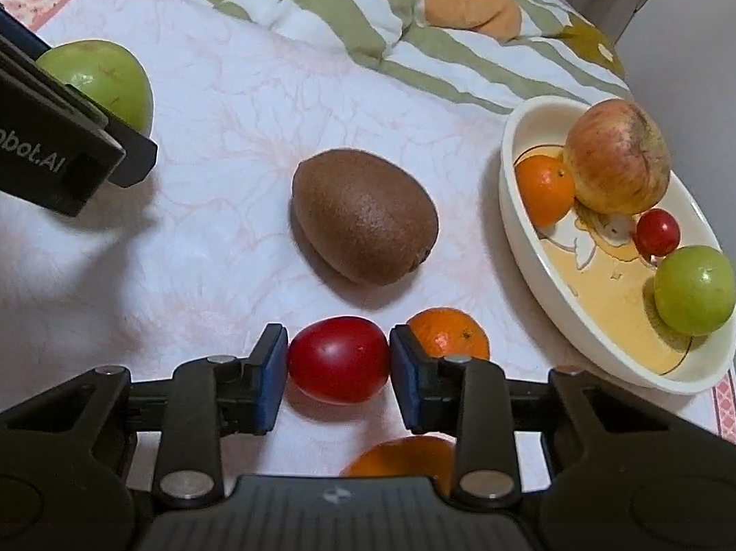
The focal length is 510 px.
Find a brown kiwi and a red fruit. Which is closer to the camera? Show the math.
Brown kiwi: pixel (363, 212), depth ~ 18.9 cm
Red fruit: pixel (337, 358), depth ~ 14.0 cm
Depths: 14.0 < 18.9
Closer: red fruit
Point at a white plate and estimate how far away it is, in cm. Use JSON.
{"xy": [542, 120], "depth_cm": 29.5}
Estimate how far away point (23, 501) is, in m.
0.046
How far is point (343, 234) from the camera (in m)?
0.189
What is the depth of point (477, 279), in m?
0.235
